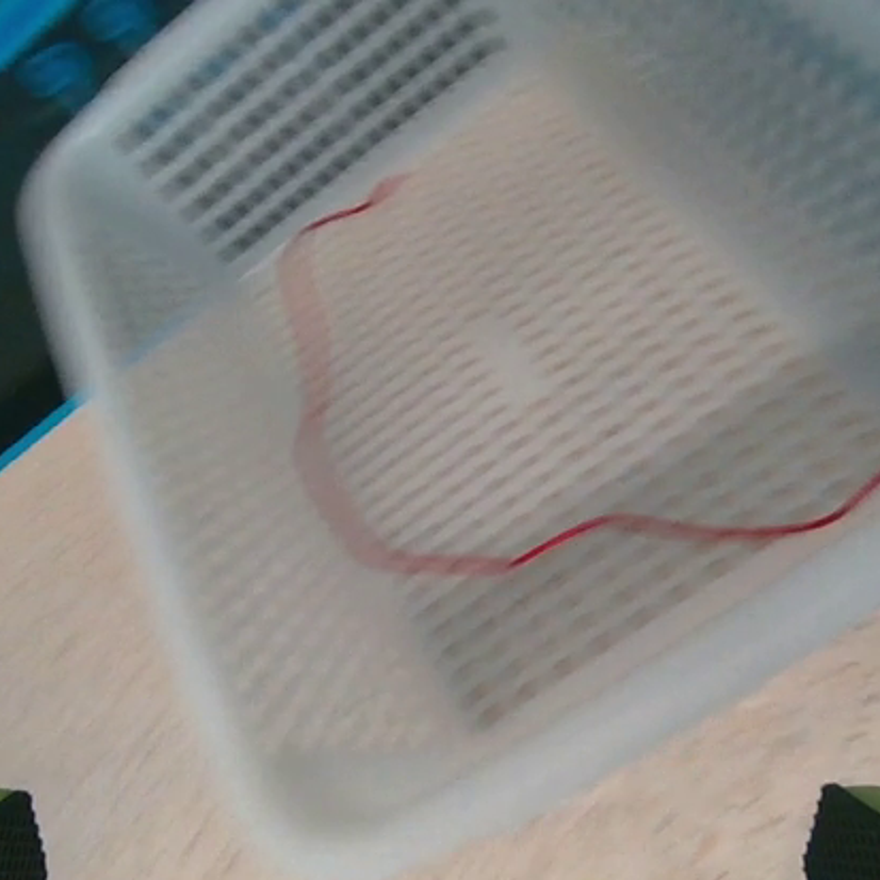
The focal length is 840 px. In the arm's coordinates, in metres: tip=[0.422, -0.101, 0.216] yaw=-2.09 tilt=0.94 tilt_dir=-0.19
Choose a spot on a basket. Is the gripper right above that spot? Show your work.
Basket: at (578, 746)
Going straight down, the gripper lands at: (683, 860)
Gap right in the image ≈ -0.006 m
Gap up in the image ≈ 0.023 m
Image right, in the arm's axes = (cos(yaw), sin(yaw)) = (cos(-2.09), sin(-2.09)) = (-0.496, -0.868)
Image up, in the arm's axes = (-sin(yaw), cos(yaw)) = (0.868, -0.496)
Move = gap right × image right + gap up × image up = -0.006 × (-0.496, -0.868) + 0.023 × (0.868, -0.496) = (0.023, -0.006) m
Target = tip + move = (0.422, -0.101) + (0.023, -0.006) = (0.445, -0.107) m
Distance to move = √(0.023² + (-0.006)²) = 0.024 m
Lined up (within 0.02 m)? 0.024 ≥ 0.02, so no
